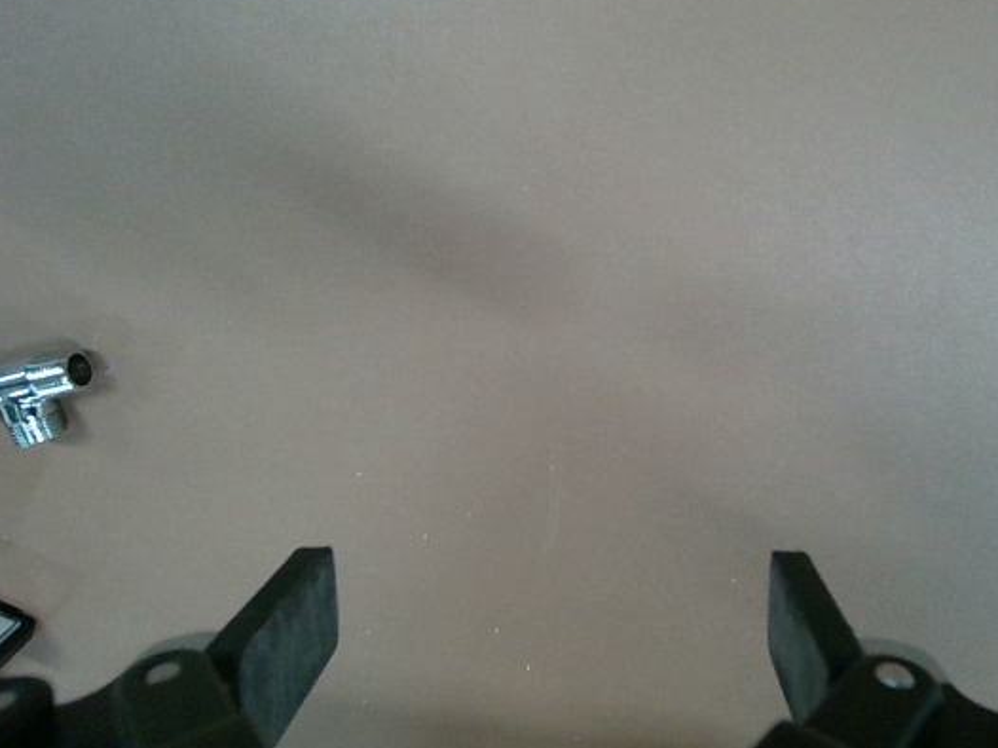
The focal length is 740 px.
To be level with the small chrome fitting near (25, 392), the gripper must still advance 0.144 m.
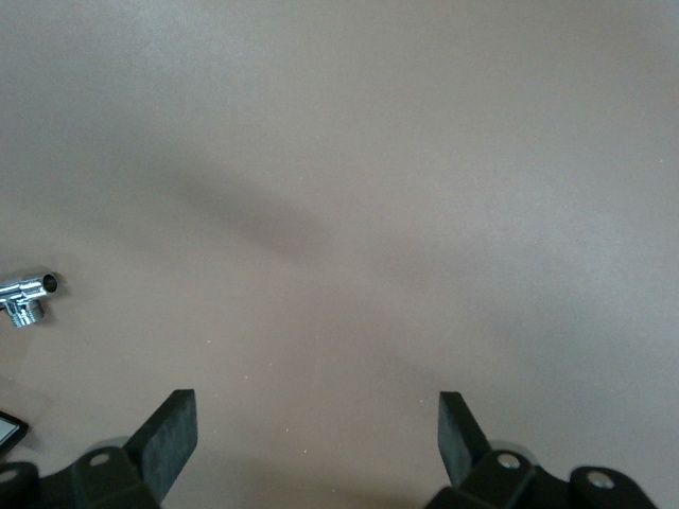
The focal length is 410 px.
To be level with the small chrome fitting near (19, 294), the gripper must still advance 0.142 m.
